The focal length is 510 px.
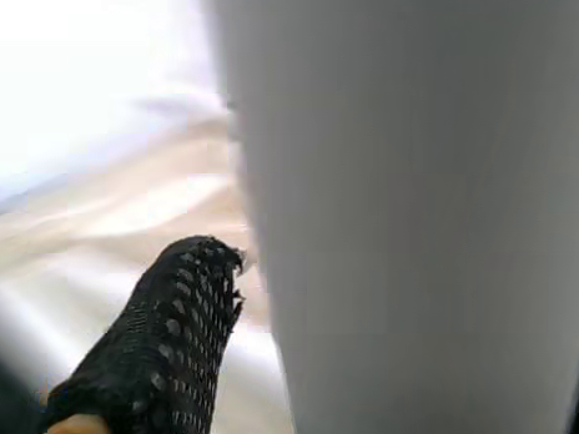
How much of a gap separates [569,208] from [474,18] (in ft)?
0.06

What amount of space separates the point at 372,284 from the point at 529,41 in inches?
0.94

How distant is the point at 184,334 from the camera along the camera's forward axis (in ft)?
0.22

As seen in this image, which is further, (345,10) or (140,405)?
(140,405)

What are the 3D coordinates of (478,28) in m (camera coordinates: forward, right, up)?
(0.035, 0.013, 0.013)

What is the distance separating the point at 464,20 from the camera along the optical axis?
35 millimetres

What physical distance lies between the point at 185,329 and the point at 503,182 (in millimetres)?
46

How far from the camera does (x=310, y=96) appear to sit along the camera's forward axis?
4.0 centimetres

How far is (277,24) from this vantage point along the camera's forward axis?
0.04m

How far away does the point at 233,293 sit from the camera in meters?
0.09

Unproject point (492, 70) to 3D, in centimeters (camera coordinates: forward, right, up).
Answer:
(3.6, 1.5, 1.1)

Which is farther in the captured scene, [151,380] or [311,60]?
[151,380]

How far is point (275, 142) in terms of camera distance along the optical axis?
1.72 inches

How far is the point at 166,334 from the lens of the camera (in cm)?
6.5

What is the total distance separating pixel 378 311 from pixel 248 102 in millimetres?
23

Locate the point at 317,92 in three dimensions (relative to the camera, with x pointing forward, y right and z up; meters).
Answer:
(0.039, 0.002, 0.010)

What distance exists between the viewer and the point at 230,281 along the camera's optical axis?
90 millimetres

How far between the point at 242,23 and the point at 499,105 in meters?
0.02

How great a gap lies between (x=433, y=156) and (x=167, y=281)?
4.8cm

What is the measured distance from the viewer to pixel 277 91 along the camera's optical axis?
0.04 meters
